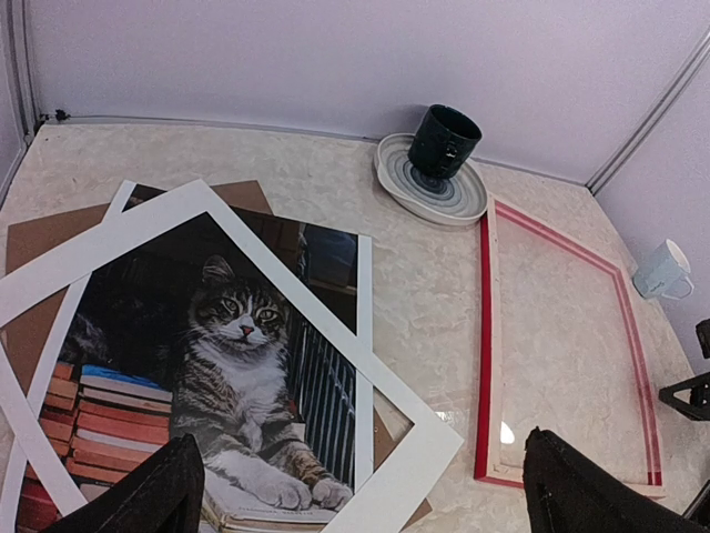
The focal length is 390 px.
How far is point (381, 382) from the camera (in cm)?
35.4
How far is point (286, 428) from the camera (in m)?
0.300
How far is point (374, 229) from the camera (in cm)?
48.2
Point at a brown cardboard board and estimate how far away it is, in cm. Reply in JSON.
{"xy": [33, 238], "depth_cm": 30.7}
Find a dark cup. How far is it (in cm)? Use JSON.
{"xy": [447, 138], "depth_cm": 51.4}
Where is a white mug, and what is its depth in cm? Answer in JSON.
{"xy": [667, 267], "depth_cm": 57.6}
